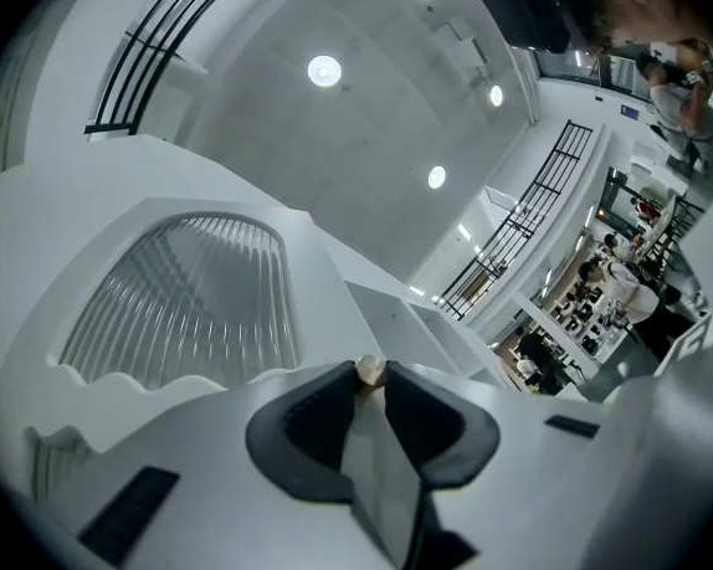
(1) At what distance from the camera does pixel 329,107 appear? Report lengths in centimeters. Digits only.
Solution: 298.5
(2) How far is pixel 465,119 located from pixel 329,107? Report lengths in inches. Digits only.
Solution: 153.2
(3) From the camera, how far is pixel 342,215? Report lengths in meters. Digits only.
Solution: 4.923
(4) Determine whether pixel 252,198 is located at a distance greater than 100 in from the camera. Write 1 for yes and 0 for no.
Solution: 0
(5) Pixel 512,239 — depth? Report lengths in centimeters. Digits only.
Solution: 415.5
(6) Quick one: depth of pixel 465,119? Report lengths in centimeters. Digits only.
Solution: 372.1
